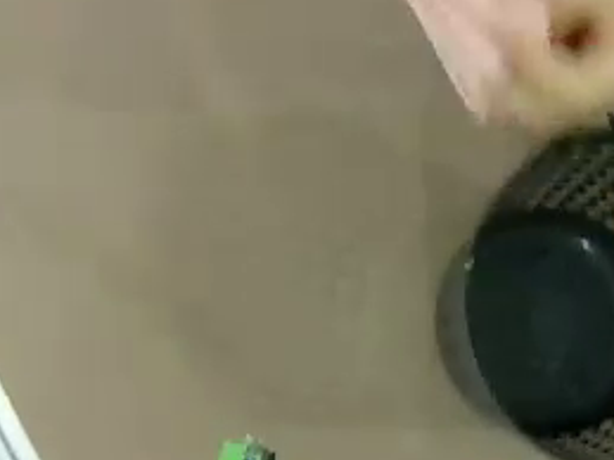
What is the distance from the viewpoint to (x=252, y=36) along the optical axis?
0.759 meters

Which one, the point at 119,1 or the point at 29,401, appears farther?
the point at 119,1

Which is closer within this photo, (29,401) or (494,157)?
(29,401)

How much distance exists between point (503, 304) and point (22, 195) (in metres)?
0.432

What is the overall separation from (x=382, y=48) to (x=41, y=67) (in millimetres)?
310

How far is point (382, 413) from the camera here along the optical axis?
2.341ft

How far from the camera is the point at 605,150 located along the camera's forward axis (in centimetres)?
60.3

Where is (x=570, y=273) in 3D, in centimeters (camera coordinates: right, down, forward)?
(23.5, 4.0, 74.3)

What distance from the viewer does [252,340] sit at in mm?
717

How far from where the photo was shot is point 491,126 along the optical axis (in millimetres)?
763

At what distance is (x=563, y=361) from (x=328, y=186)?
259mm

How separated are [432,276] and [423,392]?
10.1 cm

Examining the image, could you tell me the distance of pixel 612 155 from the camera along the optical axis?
0.609 meters

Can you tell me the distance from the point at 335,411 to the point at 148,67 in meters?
0.339

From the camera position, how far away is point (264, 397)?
0.709 metres

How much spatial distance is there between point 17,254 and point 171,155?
15.9 centimetres

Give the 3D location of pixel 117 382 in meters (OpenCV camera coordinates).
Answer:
(-0.162, 0.126, 0.703)

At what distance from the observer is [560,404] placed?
0.723 m

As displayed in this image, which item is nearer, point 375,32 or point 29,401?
point 29,401

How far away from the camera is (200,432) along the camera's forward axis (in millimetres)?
701

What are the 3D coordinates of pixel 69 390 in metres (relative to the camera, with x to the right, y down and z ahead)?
(-0.203, 0.132, 0.700)
